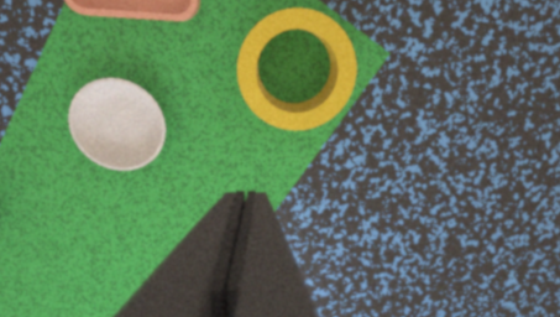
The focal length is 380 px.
Along the camera's viewing axis, the bowl at [116, 124] is 40.9cm out.
The z-distance from the camera to the spot at [298, 26] is 33.8cm.
The estimated depth of the spot at [292, 239] from the camera is 46.3cm.
Along the camera's viewing axis, the spot at [388, 199] is 44.8cm out.
The bowl at [116, 124] and the spot at [298, 26] sit about 21.8cm from each other.
Seen from the camera, the spot at [242, 112] lies at a depth of 41.1cm.
Relative to the camera, the spot at [381, 93] sits at a depth of 40.7cm.
Looking through the camera, the spot at [50, 197] is about 43.9cm away.
